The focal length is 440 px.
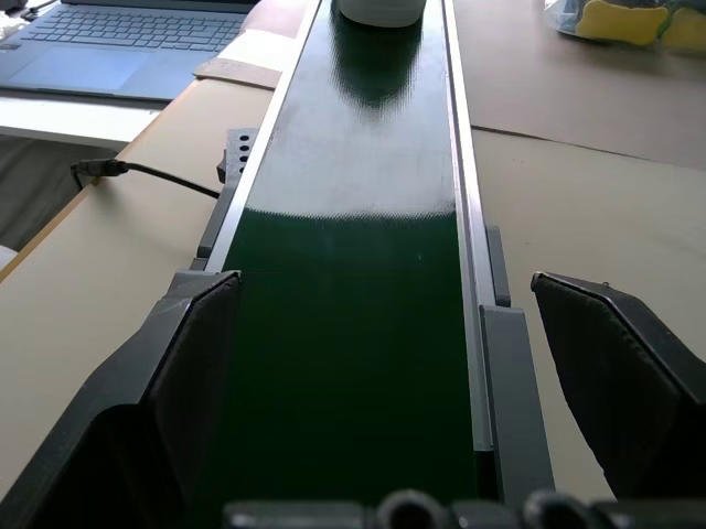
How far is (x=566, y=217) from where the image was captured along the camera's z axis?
24.9 centimetres

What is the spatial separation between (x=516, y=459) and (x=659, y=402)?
0.054 meters

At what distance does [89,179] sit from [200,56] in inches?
11.14

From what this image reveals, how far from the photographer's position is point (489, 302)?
0.465ft

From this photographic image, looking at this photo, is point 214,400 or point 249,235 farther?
point 249,235

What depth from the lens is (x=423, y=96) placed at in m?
0.214

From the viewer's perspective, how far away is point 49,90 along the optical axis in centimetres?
41.3

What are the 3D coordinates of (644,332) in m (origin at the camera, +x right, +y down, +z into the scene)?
(0.047, 0.010, 0.068)

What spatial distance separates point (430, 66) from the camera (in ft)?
0.768

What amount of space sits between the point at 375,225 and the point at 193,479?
0.362ft

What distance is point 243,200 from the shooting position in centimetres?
16.7

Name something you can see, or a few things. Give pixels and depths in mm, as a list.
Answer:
- belt [354,331]: 136 mm

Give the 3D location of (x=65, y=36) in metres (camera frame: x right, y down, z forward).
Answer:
(-0.324, -0.264, 0.483)

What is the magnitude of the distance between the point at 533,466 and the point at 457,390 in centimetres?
2.8

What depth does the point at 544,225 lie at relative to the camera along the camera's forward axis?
0.802 feet

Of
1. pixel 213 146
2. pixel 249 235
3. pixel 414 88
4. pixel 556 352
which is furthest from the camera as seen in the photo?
pixel 213 146

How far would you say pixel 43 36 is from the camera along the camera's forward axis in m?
0.481

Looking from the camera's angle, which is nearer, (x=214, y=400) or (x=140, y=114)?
(x=214, y=400)
